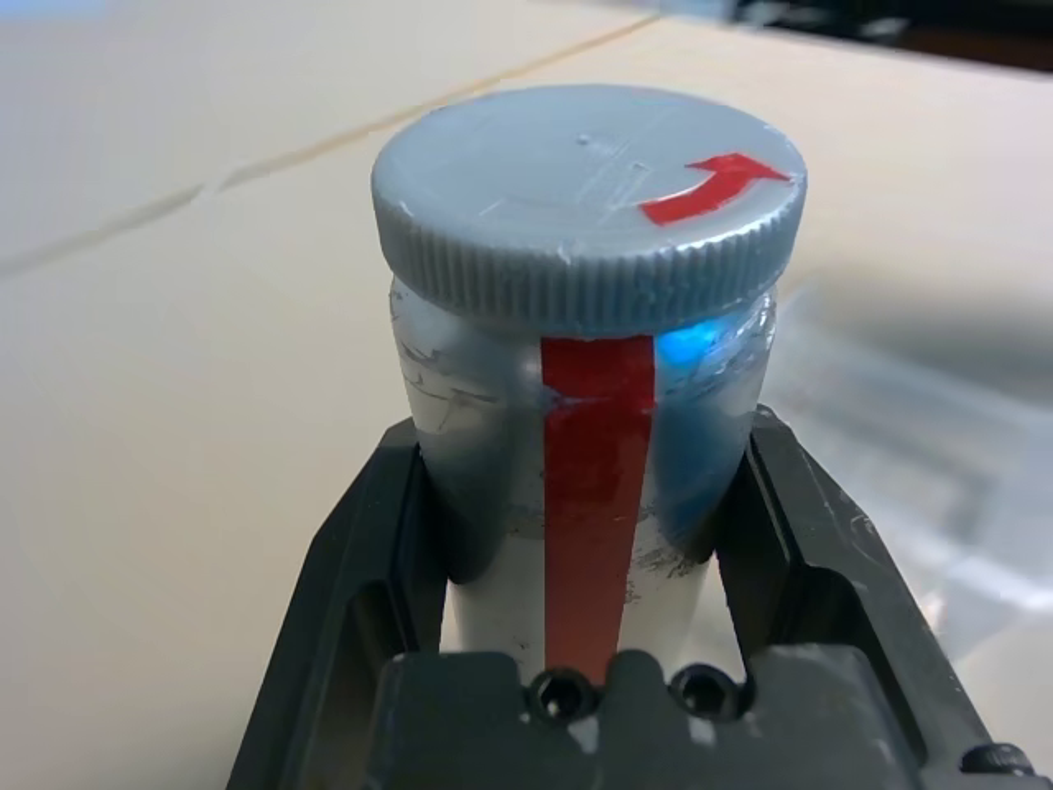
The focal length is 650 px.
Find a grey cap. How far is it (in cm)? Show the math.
Location: (576, 209)
Edges: (375, 211), (800, 211)
Span in pixels = 800 - 375 = 425 px
Real span ≈ 4.4 cm
Distance = focal length · real span / span in pixels = 650 · 4.4 / 425 = 6.7 cm
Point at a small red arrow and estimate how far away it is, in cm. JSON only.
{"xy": [736, 171], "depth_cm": 6.9}
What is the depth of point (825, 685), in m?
0.058
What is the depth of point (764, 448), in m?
0.093
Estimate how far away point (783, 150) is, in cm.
7.3
